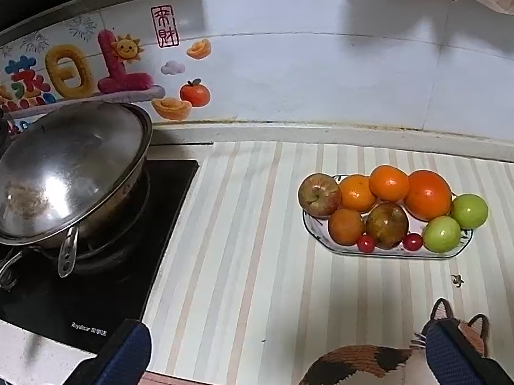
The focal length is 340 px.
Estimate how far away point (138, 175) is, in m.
0.470
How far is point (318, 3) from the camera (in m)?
0.450
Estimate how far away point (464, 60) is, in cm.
48.4
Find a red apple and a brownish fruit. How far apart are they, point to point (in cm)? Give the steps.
Red apple: at (319, 193), depth ≈ 48.6 cm
Brownish fruit: at (385, 224), depth ≈ 46.4 cm
Offset in the image plane ≈ 10.2 cm
Depth offset = 48.6 - 46.4 = 2.2 cm
Straight-line distance = √(offset in the image plane² + depth offset²) = √(10.2² + 2.2²) = 10.4 cm
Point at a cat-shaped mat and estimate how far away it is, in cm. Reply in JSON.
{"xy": [368, 379], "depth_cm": 38.8}
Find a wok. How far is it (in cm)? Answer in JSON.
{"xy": [70, 173], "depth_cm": 38.6}
